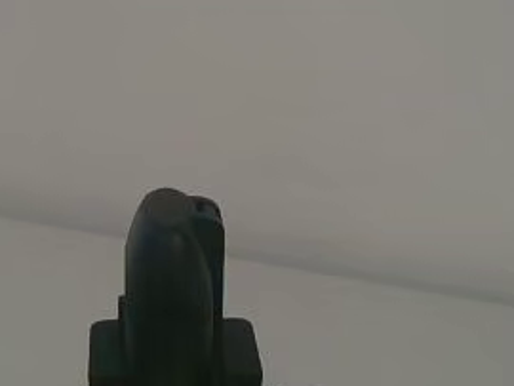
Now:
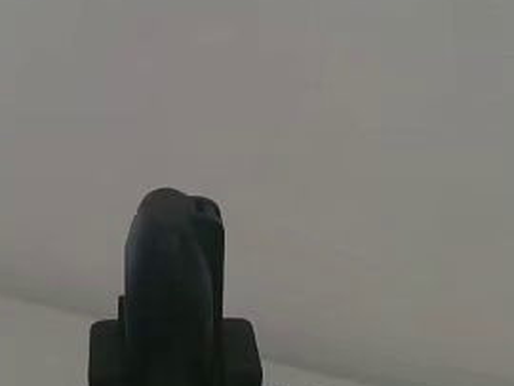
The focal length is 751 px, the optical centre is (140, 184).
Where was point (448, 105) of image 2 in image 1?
[240, 10]
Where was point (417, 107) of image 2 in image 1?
[216, 11]
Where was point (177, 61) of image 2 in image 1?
out of view
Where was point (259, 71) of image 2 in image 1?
out of view
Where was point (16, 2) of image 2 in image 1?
out of view
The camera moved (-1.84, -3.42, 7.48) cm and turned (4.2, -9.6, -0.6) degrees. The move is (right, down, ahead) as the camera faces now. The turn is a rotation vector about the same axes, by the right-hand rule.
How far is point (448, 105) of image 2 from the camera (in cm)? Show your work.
Same point in image 1: (240, 10)
Lens distortion: small
Without the rotation = (240, 10) rotated by (-4.2, 9.6, 0.6) degrees = (371, 64)
Shift in x = 371 − 448 = -77 px
Pixels from centre = 371 − 140 = 231 px
Depth = (focal length × move right − pixels from centre × move ahead) ÷ shift = (751 × (-1.84) − 231 × 7.48) ÷ (-77) = (-1381.84 − 1727.88) ÷ (-77) = -3109.72 ÷ (-77) = 40.4 cm
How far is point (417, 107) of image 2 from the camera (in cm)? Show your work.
Same point in image 1: (216, 11)
Lens distortion: small
Without the rotation = (216, 11) rotated by (-4.2, 9.6, 0.6) degrees = (346, 65)
Shift in x = 346 − 417 = -71 px
Pixels from centre = 346 − 140 = 206 px
Depth = (focal length × move right − pixels from centre × move ahead) ÷ shift = (751 × (-1.84) − 206 × 7.48) ÷ (-71) = (-1381.84 − 1540.88) ÷ (-71) = -2922.72 ÷ (-71) = 41.2 cm
